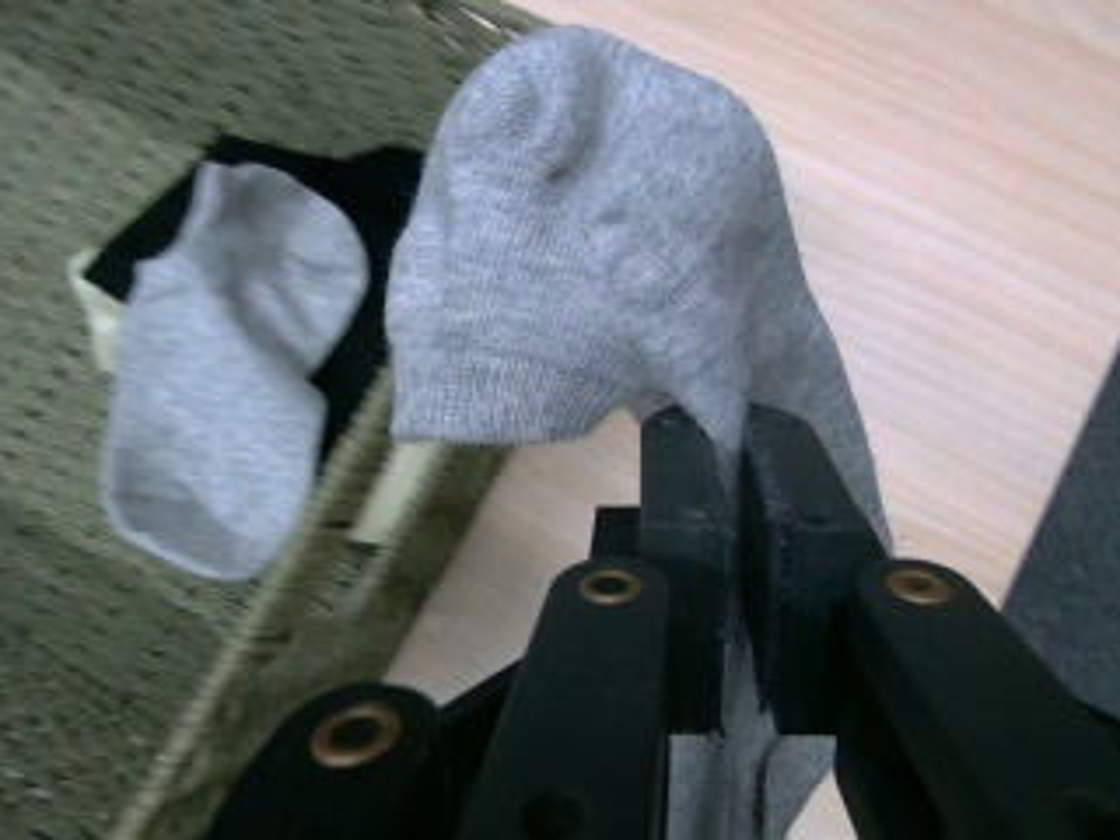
Question: Would turning the camera right reduce the error in centring the basket near 110,673?
Answer: no

Question: In an unaltered print of this photo, which half, left or right, should you tell a friend to check for the grey sock near 243,299?
Answer: left

Question: If a hook dragged the grey sock near 243,299 horizontally until it reached the nearer side edge of the picture, would it move left or right?
Answer: left

Question: Swinging the camera right or left would put the basket near 110,673 closer to the centre of view. Which is it?
Answer: left

